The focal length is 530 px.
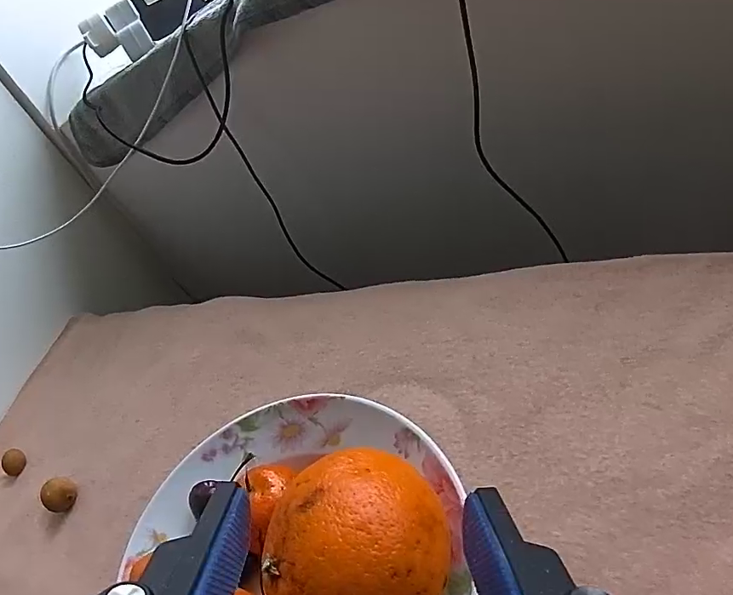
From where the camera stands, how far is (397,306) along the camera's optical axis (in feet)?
1.02

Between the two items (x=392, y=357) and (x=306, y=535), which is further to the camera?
(x=392, y=357)

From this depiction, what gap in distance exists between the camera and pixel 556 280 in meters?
0.26

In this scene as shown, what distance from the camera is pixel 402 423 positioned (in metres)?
0.20

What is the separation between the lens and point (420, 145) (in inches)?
15.52

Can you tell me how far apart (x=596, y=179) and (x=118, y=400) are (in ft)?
1.34

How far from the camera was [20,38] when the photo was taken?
49.6 cm

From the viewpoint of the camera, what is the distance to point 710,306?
208 millimetres

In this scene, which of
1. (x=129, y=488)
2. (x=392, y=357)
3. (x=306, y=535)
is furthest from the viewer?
(x=129, y=488)

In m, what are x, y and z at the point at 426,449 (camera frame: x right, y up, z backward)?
(0.023, -0.057, -0.192)

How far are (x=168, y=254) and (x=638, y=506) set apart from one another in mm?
621

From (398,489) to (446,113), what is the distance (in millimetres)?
298

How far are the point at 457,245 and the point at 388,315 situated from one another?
0.17 meters

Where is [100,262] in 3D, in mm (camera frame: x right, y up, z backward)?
(-338, 53, -610)

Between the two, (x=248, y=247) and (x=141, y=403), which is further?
(x=248, y=247)

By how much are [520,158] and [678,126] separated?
0.12 meters

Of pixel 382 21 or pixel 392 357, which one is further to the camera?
pixel 382 21

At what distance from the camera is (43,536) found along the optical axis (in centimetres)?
31.5

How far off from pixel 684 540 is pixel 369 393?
17.1cm

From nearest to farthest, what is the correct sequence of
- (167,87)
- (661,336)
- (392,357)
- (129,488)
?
1. (661,336)
2. (392,357)
3. (129,488)
4. (167,87)

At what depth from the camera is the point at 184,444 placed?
12.30 inches

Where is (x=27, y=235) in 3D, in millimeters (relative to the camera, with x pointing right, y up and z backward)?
(-397, 86, -525)

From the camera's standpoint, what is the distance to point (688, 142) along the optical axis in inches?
12.03
